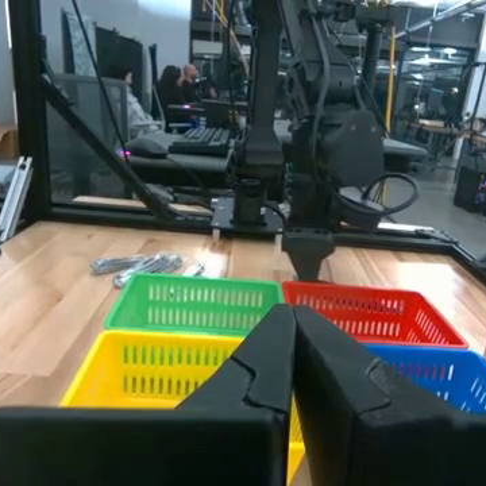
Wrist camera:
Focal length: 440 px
- If you faced the camera, which of your ears, left or right, would be farther from the red tray @ (x=385, y=316)?
- Right.
- In which direction, right or left, would the red tray @ (x=385, y=316) travel across the frame if it were taken away from the middle?
- Right.
